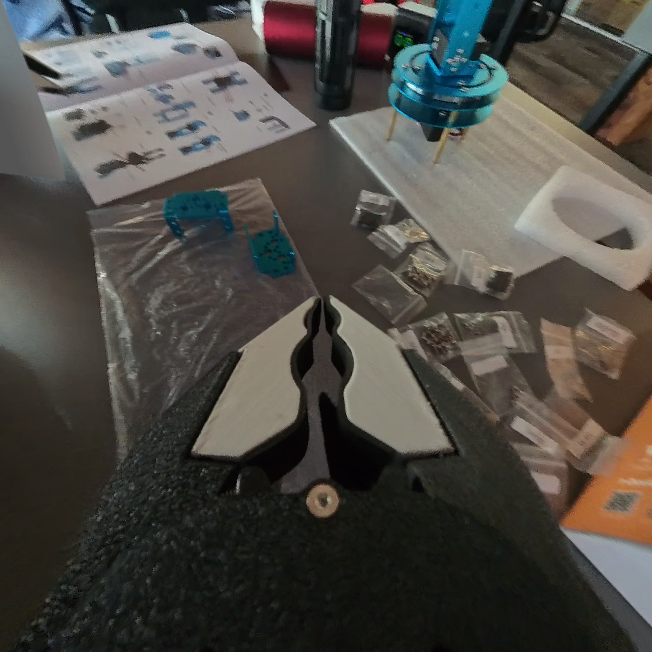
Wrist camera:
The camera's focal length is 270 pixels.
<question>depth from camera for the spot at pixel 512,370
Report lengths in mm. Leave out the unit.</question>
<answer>221</answer>
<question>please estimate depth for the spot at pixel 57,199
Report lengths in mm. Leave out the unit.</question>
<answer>291</answer>
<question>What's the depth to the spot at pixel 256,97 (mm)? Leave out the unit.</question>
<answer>400</answer>
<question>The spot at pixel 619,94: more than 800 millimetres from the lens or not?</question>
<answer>yes</answer>
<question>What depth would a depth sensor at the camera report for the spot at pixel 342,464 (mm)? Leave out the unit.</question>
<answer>185</answer>
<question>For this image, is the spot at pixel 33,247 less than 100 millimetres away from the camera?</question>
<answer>no</answer>
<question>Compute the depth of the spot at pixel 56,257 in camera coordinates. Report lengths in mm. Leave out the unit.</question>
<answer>256</answer>
